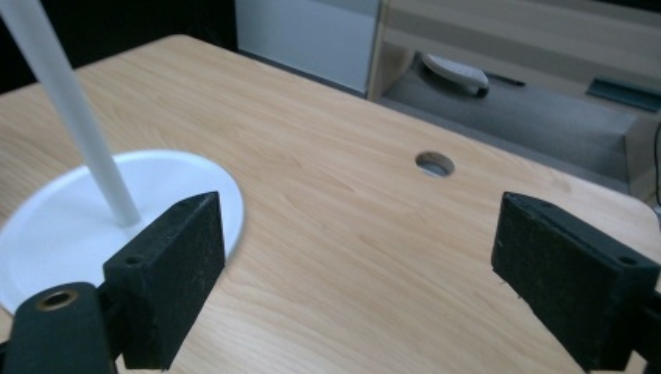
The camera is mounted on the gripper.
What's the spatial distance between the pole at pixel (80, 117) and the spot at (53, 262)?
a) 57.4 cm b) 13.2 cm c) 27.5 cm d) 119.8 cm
b) 13.2 cm
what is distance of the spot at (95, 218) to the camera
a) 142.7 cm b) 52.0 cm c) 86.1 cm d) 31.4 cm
d) 31.4 cm
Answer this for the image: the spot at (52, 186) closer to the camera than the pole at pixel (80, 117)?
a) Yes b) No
b) No
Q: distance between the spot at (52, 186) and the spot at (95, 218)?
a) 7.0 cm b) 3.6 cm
a) 7.0 cm
